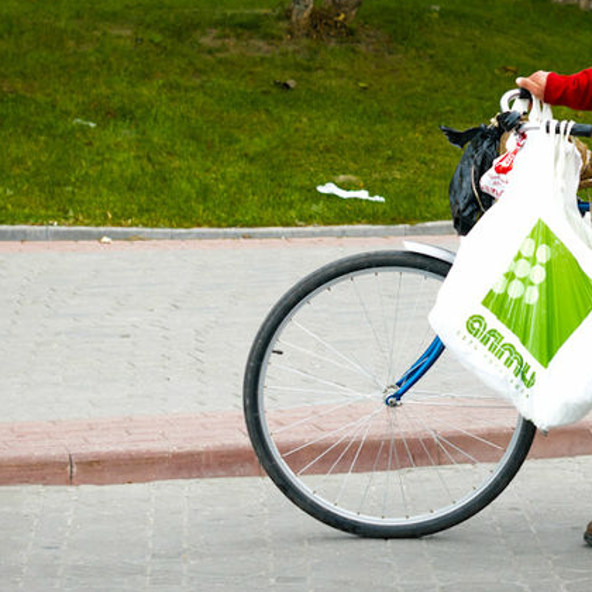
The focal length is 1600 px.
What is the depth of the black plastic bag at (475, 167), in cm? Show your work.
Endpoints: (521, 114), (459, 235)
True size ≈ 39.5 cm
Size in pixels = √((521 − 459)² + (235 − 114)²) = 136 px
Distance from the camera = focal length × true size ÷ size in pixels = 1600 × 39.5 ÷ 136 = 464.7 cm
